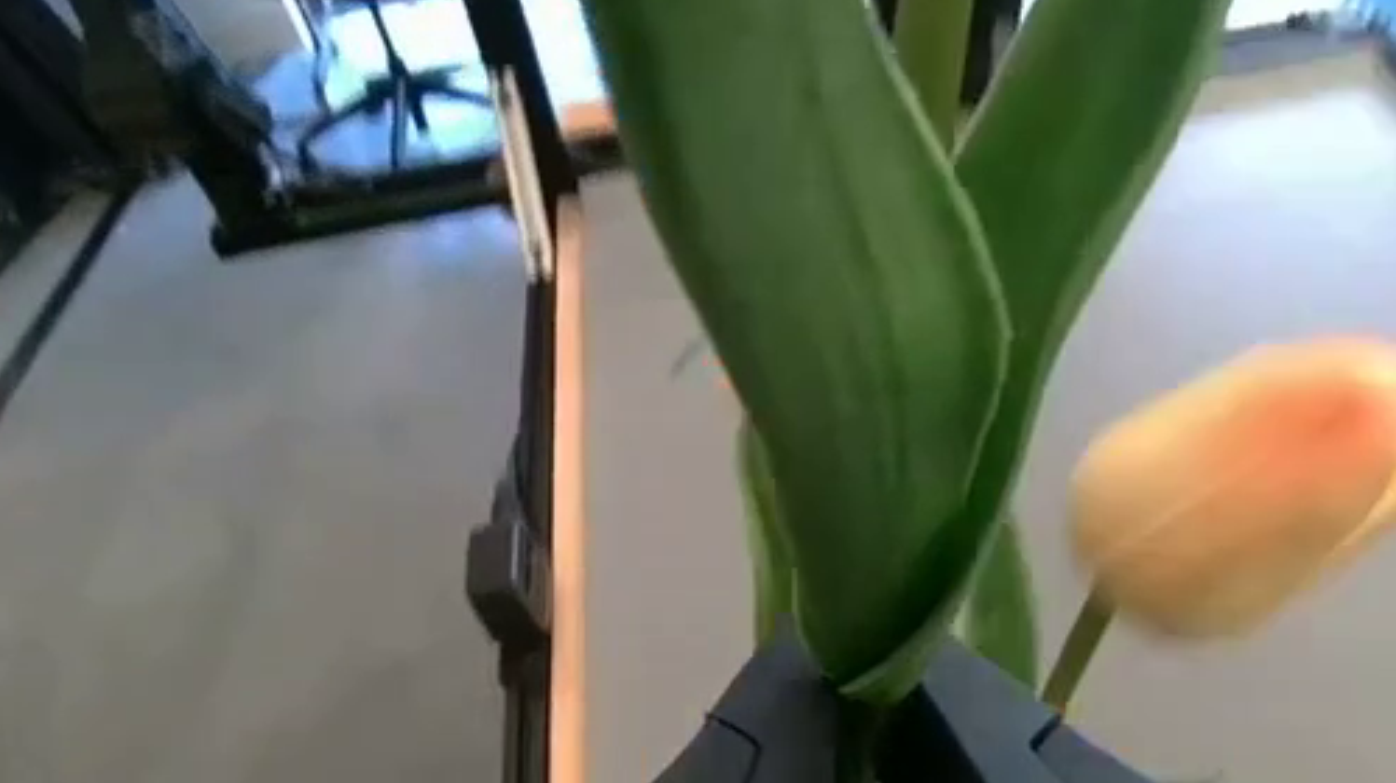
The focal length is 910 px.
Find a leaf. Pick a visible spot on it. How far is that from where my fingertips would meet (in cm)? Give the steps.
Where the fingertips would meet: pixel (882, 645), depth ≈ 10.9 cm
Leaf: pixel (804, 197), depth ≈ 6.8 cm
Ahead = object depth − fingertip depth = 6.8 − 10.9 = -4.1 cm
Right of the fingertips ≈ -1.0 cm
Down from the fingertips ≈ -4.0 cm
Straight-line distance = √(ahead² + right² + down²) = √((-4.1)² + (-1.0)² + (-4.0)²) = 5.8 cm
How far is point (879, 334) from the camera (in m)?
0.073
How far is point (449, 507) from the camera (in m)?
1.745
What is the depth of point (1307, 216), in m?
0.647
